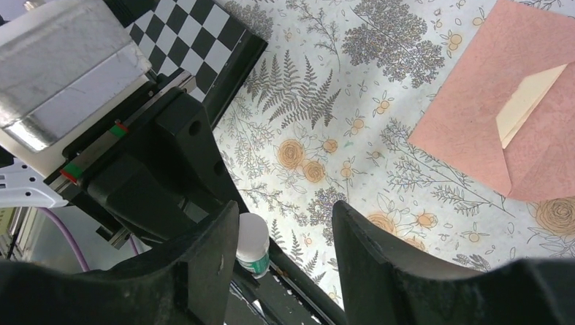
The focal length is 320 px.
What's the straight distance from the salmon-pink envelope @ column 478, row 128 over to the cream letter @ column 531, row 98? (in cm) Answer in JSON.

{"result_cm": 5.0}

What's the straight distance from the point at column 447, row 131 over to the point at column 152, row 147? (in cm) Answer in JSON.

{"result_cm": 29.6}

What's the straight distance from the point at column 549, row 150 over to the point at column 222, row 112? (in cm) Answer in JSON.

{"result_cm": 39.5}

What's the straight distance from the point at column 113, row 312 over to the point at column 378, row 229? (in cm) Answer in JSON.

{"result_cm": 7.8}

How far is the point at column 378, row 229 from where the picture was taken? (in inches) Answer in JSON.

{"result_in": 4.0}

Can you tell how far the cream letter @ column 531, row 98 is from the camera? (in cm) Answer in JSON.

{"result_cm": 29.8}

